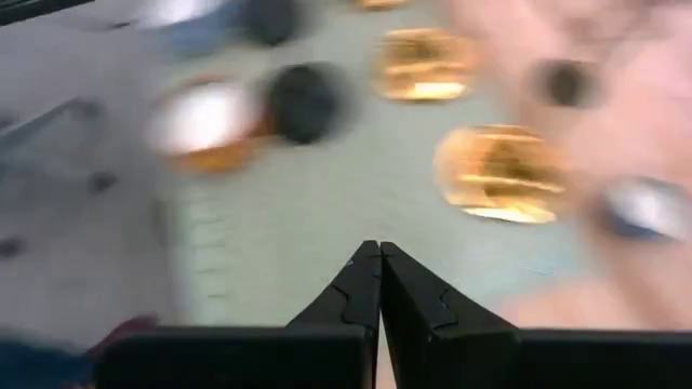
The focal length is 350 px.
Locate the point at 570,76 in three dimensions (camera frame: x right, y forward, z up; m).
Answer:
(0.274, 0.426, 0.148)

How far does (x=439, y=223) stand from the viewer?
0.214 metres

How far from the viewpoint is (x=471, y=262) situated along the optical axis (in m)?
0.204

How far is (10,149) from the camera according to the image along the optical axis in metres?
1.284

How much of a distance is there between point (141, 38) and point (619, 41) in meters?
1.877

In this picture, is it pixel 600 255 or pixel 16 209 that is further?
pixel 16 209

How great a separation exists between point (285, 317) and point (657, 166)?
1.398 ft

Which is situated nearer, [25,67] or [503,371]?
[503,371]

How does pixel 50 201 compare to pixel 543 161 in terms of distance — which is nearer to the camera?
pixel 543 161

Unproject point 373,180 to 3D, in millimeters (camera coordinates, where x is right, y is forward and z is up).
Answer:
(17, 228, 10)

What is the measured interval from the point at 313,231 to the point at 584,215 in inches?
11.99

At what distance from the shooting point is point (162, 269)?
121.0 cm

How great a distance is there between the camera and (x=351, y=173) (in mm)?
231

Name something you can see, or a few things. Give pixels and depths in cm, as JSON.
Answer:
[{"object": "shelf", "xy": [323, 205], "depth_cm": 22.3}]

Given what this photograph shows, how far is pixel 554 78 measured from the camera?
42.7 cm

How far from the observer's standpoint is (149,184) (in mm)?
1343

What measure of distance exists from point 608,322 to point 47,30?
2378 mm

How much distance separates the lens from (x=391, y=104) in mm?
249
